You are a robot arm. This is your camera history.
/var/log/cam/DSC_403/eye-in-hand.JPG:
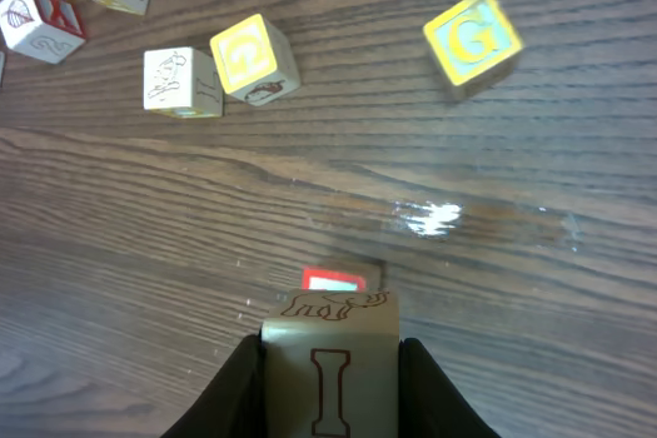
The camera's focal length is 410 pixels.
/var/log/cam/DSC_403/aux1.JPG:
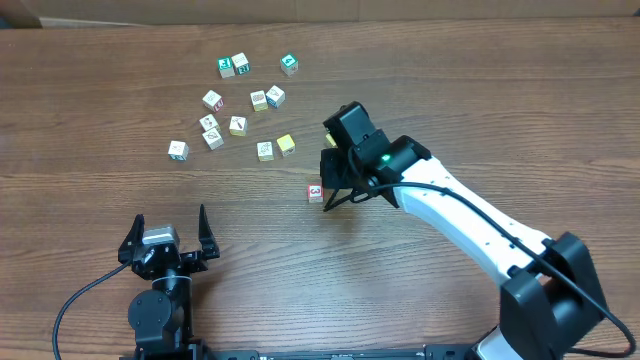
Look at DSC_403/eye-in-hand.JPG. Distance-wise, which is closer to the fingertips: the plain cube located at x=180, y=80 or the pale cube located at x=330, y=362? The pale cube
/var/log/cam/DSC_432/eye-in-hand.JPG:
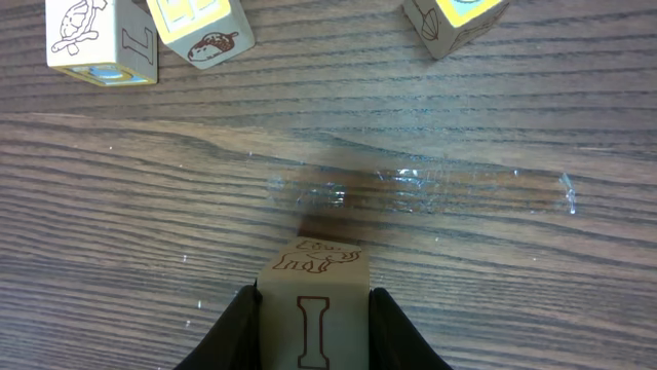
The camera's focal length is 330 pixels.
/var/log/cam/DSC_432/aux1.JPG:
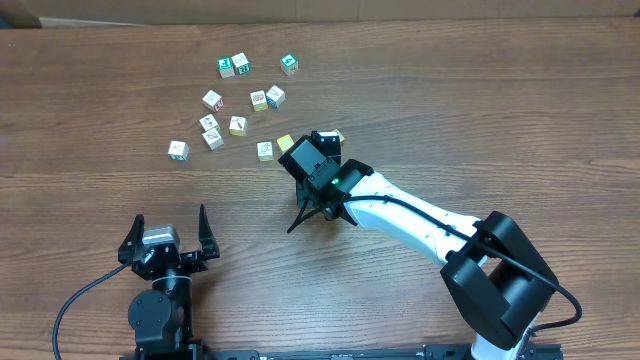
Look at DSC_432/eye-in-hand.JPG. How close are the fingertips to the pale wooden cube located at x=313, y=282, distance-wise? About 0.6 inches
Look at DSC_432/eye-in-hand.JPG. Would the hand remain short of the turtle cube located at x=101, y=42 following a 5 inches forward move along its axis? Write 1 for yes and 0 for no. 0
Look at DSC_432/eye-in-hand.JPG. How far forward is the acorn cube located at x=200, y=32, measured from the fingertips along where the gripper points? About 2.7 inches
